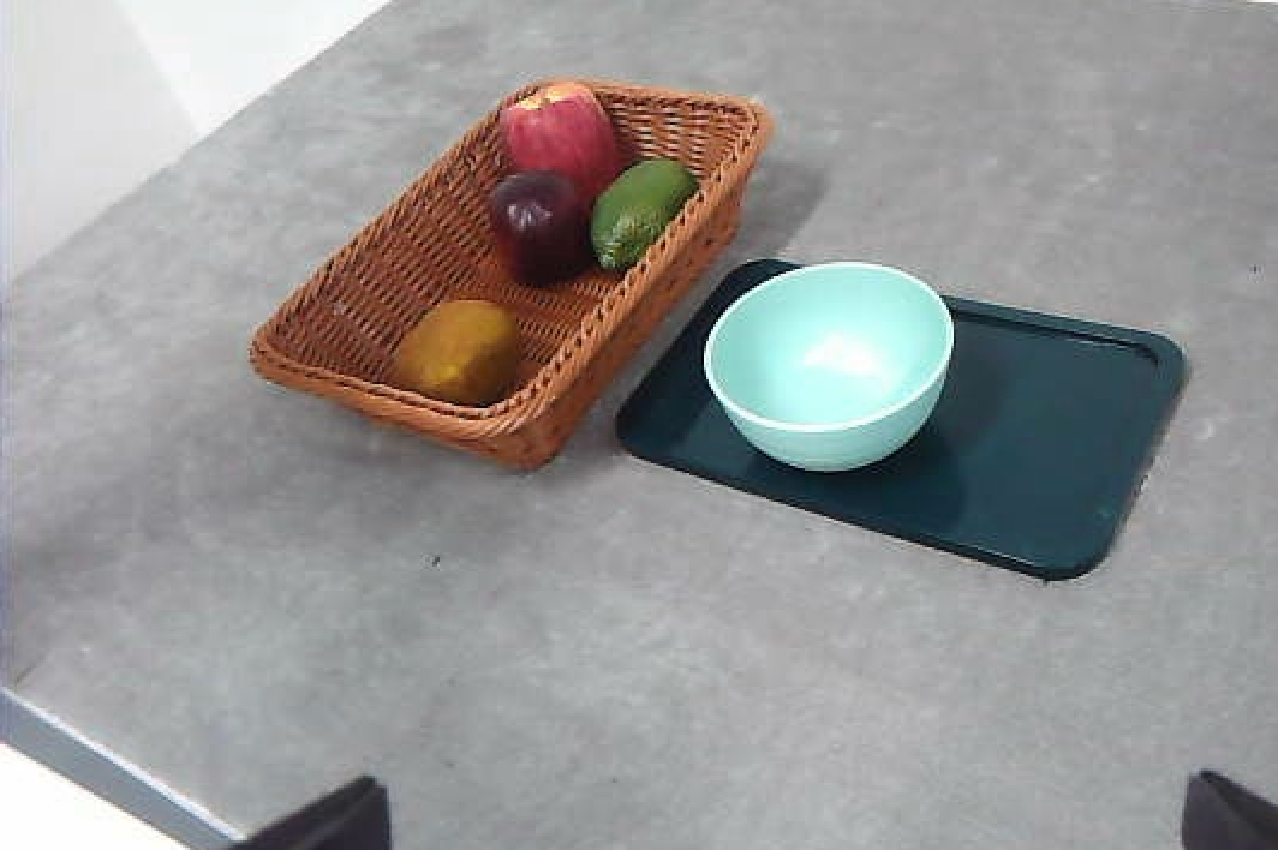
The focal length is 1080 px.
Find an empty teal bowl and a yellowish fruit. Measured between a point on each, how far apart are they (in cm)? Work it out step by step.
Empty teal bowl: at (832, 363), depth ≈ 56.7 cm
Yellowish fruit: at (457, 346), depth ≈ 56.7 cm
Gap across the image ≈ 19.6 cm
Depth gap = 56.7 − 56.7 = 0.0 cm
Total distance = √(gap across the image² + depth gap²) = √(19.6² + 0.0²) = 19.6 cm
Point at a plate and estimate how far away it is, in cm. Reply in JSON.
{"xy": [1055, 435], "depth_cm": 53.5}
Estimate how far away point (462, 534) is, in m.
0.56
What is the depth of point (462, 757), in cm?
47.4
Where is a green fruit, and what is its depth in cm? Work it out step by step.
Position in the image: (642, 212)
Edge pixels: (595, 255), (677, 161)
Size in the image = √((677 − 595)² + (255 − 161)²) = 125 px
True size ≈ 7.5 cm
Distance from the camera = focal length × true size / size in the image = 1080 × 7.5 / 125 = 64.8 cm
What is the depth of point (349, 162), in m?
0.82
